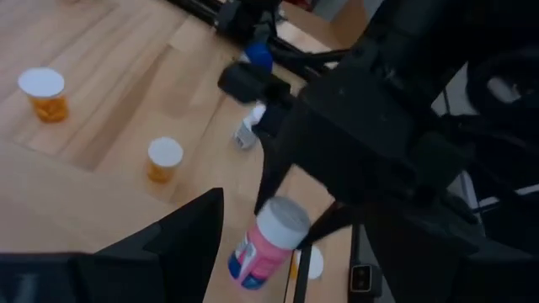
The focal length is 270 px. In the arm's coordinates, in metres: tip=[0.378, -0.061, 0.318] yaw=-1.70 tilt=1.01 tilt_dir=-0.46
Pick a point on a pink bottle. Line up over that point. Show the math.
Pink bottle: at (278, 232)
Going straight down, the gripper lands at: (165, 290)
Offset right in the image ≈ 0.039 m
Offset up in the image ≈ 0.017 m
Image right, in the arm's axes = (cos(yaw), sin(yaw)) = (cos(-1.70), sin(-1.70)) = (-0.129, -0.992)
Image up, in the arm's axes = (-sin(yaw), cos(yaw)) = (0.992, -0.129)
Move = offset right × image right + offset up × image up = 0.039 × (-0.129, -0.992) + 0.017 × (0.992, -0.129) = (0.012, -0.041) m
Target = tip + move = (0.378, -0.061) + (0.012, -0.041) = (0.390, -0.102) m
Length of the move = √(0.012² + (-0.041)²) = 0.043 m
Lined up already (within 0.02 m)? 0.043 ≥ 0.02, so no
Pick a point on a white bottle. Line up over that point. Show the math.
White bottle: at (246, 138)
Going straight down, the gripper lands at: (165, 290)
Offset right in the image ≈ 0.082 m
Offset up in the image ≈ 0.245 m
Image right, in the arm's axes = (cos(yaw), sin(yaw)) = (cos(-1.70), sin(-1.70)) = (-0.129, -0.992)
Image up, in the arm's axes = (-sin(yaw), cos(yaw)) = (0.992, -0.129)
Move = offset right × image right + offset up × image up = 0.082 × (-0.129, -0.992) + 0.245 × (0.992, -0.129) = (0.232, -0.113) m
Target = tip + move = (0.378, -0.061) + (0.232, -0.113) = (0.610, -0.174) m
Length of the move = √(0.232² + (-0.113)²) = 0.258 m
Lined up already (within 0.02 m)? 0.258 ≥ 0.02, so no
